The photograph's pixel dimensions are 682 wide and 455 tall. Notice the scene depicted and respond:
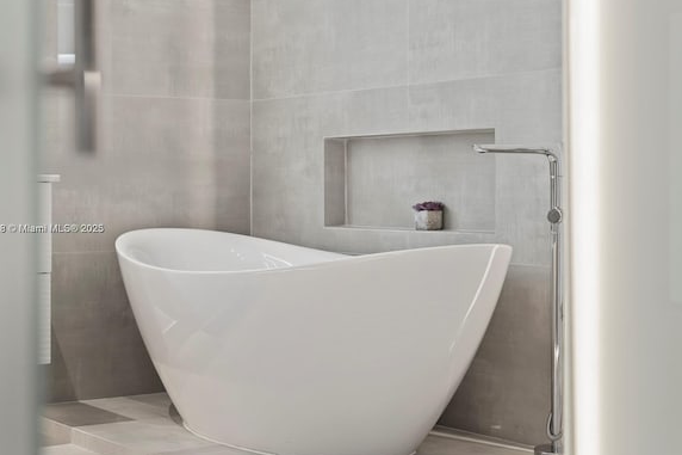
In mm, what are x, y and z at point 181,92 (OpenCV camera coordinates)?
(-653, -552, 3968)

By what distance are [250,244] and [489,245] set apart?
55.7 inches

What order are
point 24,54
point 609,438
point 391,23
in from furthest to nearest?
point 391,23
point 609,438
point 24,54

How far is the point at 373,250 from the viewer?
356cm

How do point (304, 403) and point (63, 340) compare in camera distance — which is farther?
point (63, 340)

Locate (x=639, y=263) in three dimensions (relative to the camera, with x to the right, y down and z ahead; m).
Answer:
(0.46, 0.05, 1.49)

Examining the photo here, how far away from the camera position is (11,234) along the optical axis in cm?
82

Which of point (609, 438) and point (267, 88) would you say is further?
point (267, 88)

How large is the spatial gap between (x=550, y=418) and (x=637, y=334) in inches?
51.2

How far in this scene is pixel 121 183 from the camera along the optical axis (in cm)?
381

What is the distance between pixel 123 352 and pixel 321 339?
1431 millimetres

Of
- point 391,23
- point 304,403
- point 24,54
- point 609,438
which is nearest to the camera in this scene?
point 24,54

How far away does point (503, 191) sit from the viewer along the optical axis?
3.09m

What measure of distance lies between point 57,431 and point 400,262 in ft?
4.97

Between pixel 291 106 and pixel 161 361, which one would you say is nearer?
pixel 161 361

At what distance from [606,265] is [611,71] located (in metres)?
0.30

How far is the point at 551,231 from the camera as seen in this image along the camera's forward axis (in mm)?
2798

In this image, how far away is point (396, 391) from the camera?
2.67 meters

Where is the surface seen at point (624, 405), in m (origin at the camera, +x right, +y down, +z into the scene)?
(0.44, 0.28, 1.51)

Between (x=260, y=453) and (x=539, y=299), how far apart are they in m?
0.97

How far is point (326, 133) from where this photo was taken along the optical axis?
3.77 m

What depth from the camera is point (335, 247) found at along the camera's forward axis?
374 cm

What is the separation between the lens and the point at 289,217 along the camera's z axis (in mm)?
3979
